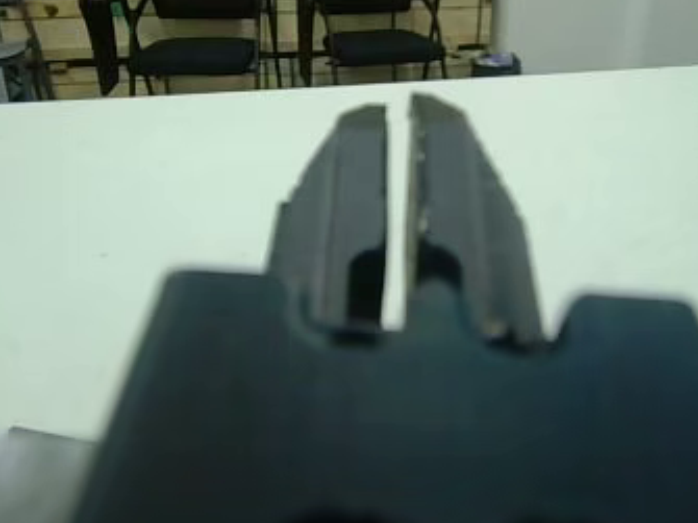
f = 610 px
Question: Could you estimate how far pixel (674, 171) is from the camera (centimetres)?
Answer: Around 39.8 centimetres.

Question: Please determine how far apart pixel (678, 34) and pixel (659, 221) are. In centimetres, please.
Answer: Around 256.4 centimetres.

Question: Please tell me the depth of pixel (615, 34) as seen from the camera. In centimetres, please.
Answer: Around 244.8 centimetres.

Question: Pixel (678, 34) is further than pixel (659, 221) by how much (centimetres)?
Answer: Around 205.9 centimetres.

